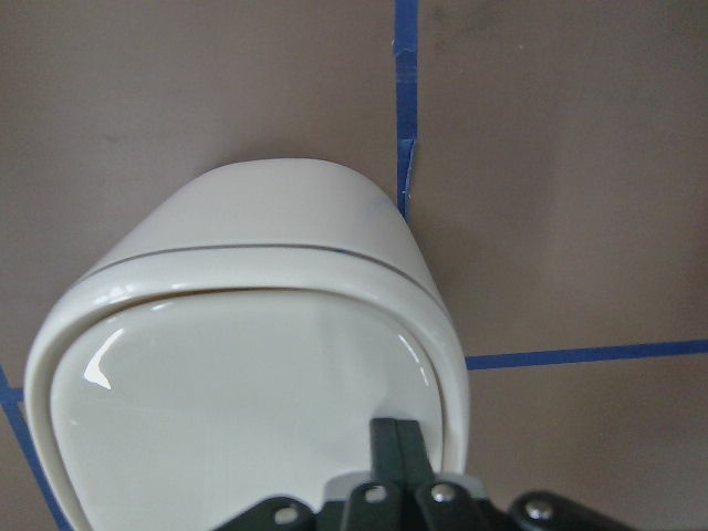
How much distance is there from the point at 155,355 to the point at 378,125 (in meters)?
0.155

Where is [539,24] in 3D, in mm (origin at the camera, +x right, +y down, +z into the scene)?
(79, -105, 226)

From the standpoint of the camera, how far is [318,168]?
0.742 ft

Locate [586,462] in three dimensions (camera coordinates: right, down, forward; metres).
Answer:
(0.154, 0.137, 0.348)

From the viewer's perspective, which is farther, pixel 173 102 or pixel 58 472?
pixel 173 102

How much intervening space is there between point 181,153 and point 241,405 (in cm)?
14.8

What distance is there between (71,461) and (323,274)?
9.5 centimetres

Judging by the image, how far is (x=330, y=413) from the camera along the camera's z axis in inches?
5.70

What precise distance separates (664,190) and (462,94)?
0.392 ft

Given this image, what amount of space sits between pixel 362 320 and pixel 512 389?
8.56 inches

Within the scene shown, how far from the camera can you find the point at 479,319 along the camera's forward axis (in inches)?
11.54

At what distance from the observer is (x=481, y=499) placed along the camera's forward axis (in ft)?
0.391

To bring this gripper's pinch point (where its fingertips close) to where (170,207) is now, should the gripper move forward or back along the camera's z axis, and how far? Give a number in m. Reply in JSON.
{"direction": "forward", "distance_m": 0.024}

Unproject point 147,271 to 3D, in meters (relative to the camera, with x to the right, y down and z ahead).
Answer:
(-0.052, 0.002, 0.126)

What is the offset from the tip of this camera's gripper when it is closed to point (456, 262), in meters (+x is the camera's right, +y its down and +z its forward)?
(0.041, -0.060, 0.117)

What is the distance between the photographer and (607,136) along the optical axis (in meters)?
0.250

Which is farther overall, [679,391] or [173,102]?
[679,391]

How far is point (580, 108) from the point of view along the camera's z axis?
9.57 inches

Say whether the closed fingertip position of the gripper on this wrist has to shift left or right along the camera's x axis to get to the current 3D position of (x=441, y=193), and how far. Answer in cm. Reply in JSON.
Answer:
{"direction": "right", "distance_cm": 3.0}

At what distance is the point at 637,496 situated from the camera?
365mm

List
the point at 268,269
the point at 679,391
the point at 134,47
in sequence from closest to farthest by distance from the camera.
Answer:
the point at 268,269 → the point at 134,47 → the point at 679,391

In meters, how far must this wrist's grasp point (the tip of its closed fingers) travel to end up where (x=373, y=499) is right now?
0.050

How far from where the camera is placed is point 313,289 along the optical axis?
5.03 inches

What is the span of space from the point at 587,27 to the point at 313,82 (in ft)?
0.410

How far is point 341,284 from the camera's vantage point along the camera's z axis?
0.127 m

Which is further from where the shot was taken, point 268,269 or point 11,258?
point 11,258

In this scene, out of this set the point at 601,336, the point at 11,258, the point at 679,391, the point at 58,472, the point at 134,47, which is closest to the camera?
the point at 58,472
